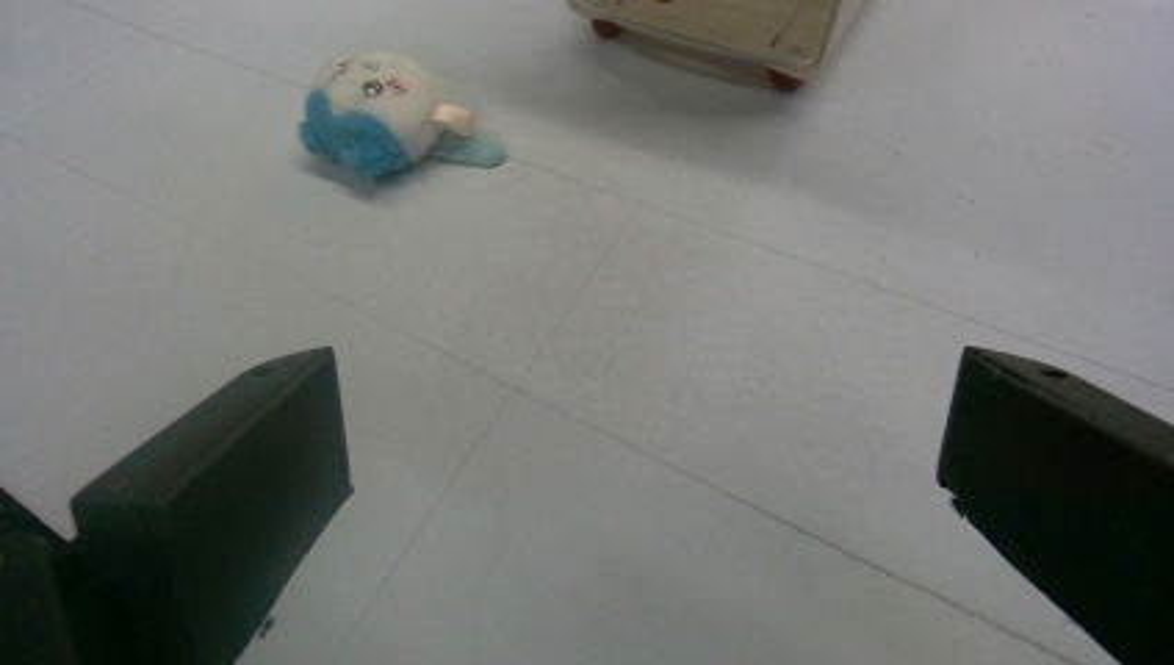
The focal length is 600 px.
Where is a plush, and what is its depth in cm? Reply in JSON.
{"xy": [380, 123], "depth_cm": 23.8}
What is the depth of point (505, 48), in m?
0.302
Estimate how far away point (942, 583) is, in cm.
16.1
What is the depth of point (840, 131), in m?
0.254
